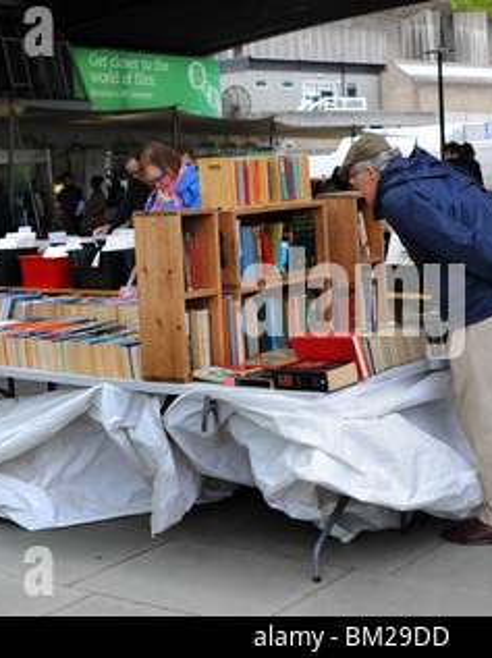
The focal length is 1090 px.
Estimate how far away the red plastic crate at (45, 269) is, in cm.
698.8
